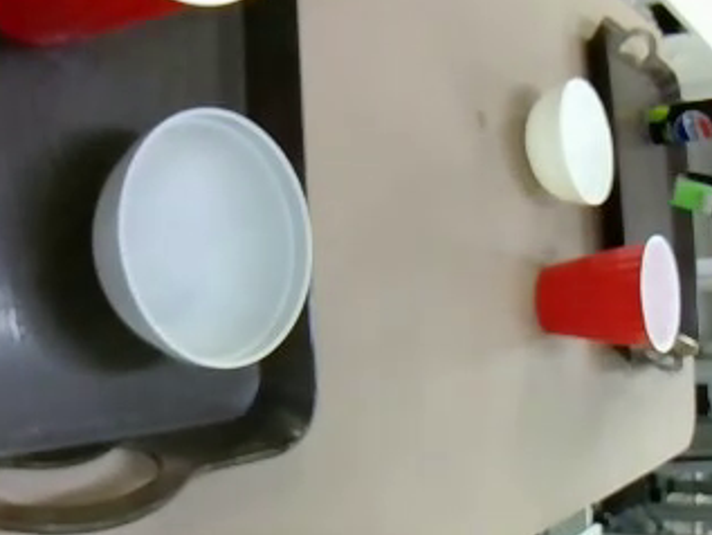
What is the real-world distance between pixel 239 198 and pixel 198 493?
0.16 m

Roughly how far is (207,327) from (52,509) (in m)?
0.11

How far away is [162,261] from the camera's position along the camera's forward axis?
1.247ft

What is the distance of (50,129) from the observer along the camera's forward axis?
1.155ft

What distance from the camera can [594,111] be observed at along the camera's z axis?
2.401ft

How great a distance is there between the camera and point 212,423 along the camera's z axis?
415mm

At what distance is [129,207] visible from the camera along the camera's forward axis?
0.36m

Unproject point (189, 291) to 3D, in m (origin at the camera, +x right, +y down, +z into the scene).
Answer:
(-0.080, 0.010, 0.385)

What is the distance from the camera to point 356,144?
529 millimetres

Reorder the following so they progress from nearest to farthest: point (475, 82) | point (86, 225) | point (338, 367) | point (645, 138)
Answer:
1. point (86, 225)
2. point (338, 367)
3. point (475, 82)
4. point (645, 138)

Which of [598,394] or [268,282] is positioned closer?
[268,282]

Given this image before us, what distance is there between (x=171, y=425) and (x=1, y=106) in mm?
176

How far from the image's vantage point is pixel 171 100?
411 mm

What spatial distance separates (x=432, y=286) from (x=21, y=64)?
1.134 ft

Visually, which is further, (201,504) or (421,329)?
(421,329)

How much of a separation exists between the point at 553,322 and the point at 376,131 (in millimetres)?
256

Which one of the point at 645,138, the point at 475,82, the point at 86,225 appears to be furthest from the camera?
the point at 645,138

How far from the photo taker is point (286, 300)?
0.39 meters

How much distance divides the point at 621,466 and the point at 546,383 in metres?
0.23

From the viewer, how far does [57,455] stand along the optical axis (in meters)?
0.34

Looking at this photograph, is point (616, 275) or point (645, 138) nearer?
point (616, 275)

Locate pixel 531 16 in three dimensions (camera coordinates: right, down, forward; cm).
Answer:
(16.8, -24.6, 75.8)

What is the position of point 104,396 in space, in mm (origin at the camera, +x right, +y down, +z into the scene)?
(-118, 59, 366)
